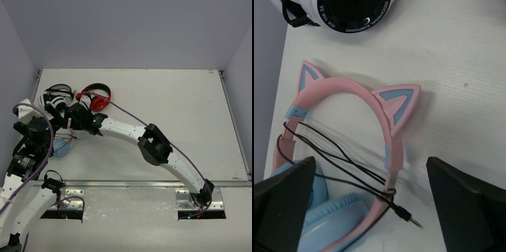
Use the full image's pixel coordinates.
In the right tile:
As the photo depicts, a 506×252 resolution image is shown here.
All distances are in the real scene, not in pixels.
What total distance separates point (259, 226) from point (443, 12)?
20.7 centimetres

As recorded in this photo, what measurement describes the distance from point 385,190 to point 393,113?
0.231ft

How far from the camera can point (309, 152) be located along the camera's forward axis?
28.9cm

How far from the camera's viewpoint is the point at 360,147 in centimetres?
24.1

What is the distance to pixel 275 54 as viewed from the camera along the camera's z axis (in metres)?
0.349

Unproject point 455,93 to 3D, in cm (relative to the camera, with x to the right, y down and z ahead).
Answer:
(6.7, -2.9, 18.5)

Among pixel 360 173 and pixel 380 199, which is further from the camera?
pixel 360 173

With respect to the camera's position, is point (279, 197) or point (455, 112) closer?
point (279, 197)

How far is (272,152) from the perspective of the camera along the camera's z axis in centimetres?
34.1

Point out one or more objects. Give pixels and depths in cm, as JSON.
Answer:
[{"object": "free plug", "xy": [408, 216], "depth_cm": 18.3}, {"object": "headphones", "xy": [365, 93], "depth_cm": 20.2}]

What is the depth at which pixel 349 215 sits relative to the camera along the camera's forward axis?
193mm

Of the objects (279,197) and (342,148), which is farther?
(342,148)

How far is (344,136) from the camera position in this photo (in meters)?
0.254

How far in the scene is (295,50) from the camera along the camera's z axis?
298 mm

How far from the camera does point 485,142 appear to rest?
0.568ft

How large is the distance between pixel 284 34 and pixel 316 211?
305 mm

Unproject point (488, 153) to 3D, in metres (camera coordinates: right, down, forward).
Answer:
(0.090, 0.022, 0.172)

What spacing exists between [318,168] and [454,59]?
0.697ft
